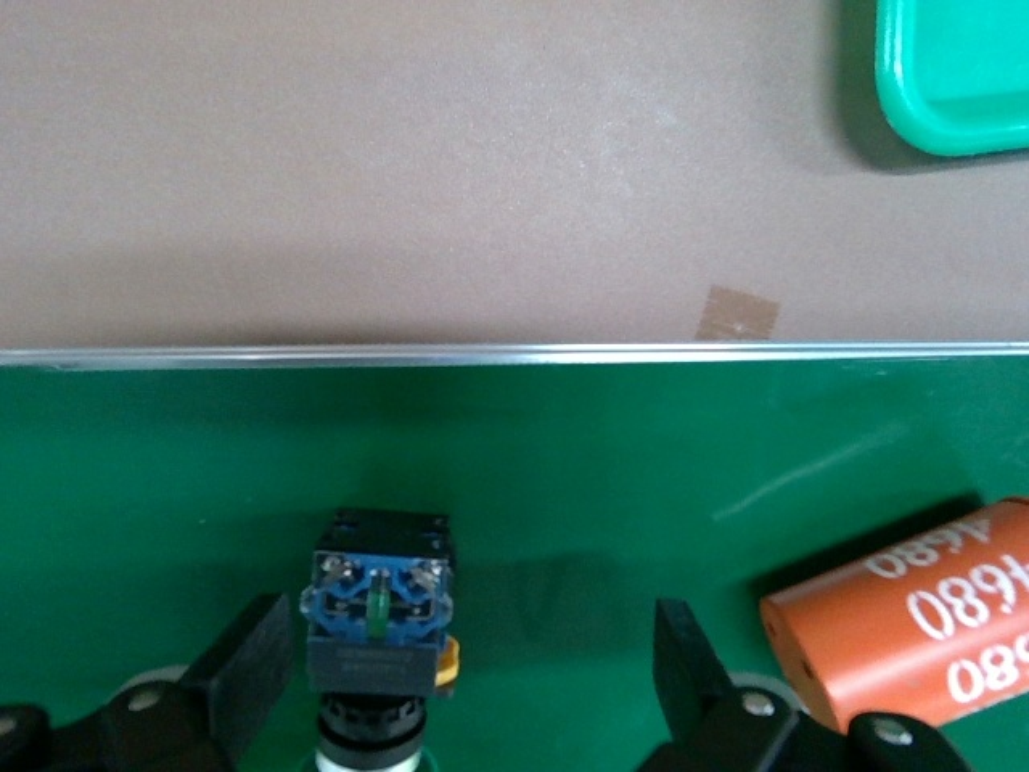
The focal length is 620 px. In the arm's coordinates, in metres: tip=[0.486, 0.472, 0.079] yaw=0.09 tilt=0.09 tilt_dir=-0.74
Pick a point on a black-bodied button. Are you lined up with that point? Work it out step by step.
Black-bodied button: pixel (381, 620)
Where the gripper would land: (477, 582)
Gap right in the image ≈ -0.023 m
Gap up in the image ≈ 0.006 m, ignoring height (the point only appears below the landing spot because of the viewpoint)
Image right, in the arm's axes = (cos(yaw), sin(yaw)) = (cos(0.09), sin(0.09)) = (0.996, 0.090)
Image up, in the arm's axes = (-sin(yaw), cos(yaw)) = (-0.090, 0.996)
Move = gap right × image right + gap up × image up = -0.023 × (0.996, 0.090) + 0.006 × (-0.090, 0.996) = (-0.023, 0.004) m
New position = tip + move = (0.486, 0.472) + (-0.023, 0.004) = (0.463, 0.476) m
Length of the move = √((-0.023)² + 0.004²) = 0.023 m
Lined up (within 0.02 m)? 0.023 ≥ 0.02, so no
